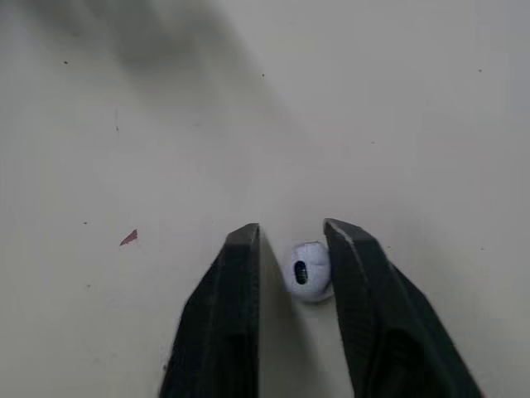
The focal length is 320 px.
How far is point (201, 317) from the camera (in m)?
0.07
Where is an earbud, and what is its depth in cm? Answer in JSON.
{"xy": [308, 270], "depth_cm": 9.2}
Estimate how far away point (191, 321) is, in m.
0.06
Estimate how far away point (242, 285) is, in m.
0.07
